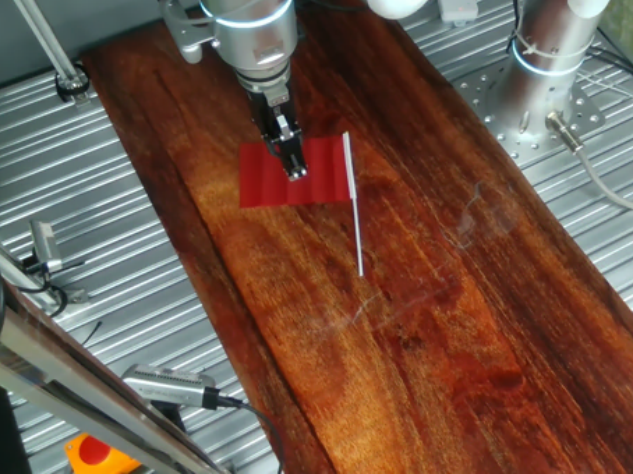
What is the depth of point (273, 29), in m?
0.704
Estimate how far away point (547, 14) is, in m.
0.983
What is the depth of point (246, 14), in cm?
66.6
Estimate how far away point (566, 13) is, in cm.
96.1
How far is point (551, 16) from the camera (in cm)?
98.0
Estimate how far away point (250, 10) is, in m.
0.663
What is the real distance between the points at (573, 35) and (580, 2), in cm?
7.5
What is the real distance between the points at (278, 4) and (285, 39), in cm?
5.3
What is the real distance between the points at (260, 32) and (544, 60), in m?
0.538
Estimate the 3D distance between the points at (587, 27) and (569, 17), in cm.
4.5
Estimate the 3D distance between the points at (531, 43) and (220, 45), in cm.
53.9
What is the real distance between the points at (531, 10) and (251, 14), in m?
0.518
